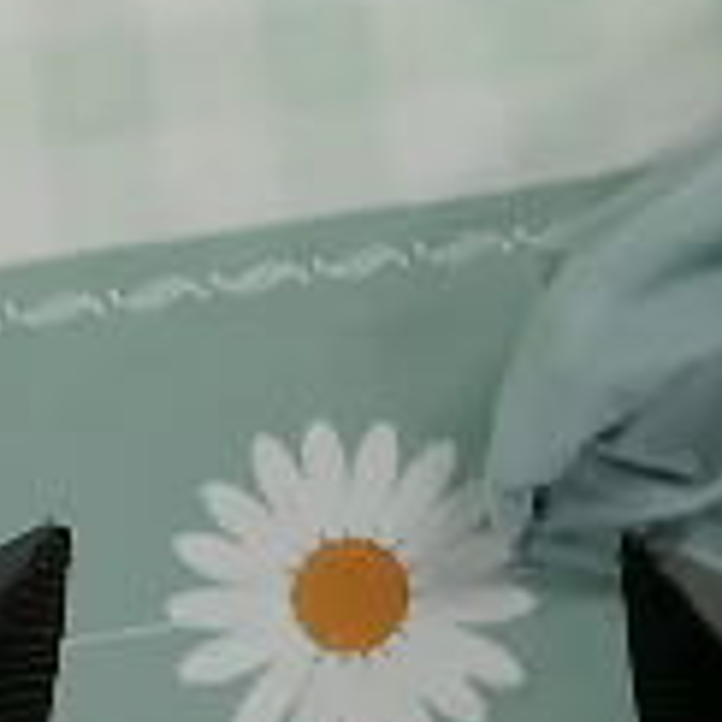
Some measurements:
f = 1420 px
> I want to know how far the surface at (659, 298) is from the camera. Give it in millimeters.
486
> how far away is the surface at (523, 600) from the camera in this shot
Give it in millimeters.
472
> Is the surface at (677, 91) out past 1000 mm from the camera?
no
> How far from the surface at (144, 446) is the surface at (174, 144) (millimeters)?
106
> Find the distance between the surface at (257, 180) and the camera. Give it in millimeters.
493
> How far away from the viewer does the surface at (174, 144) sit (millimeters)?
495
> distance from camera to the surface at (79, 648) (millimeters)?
468
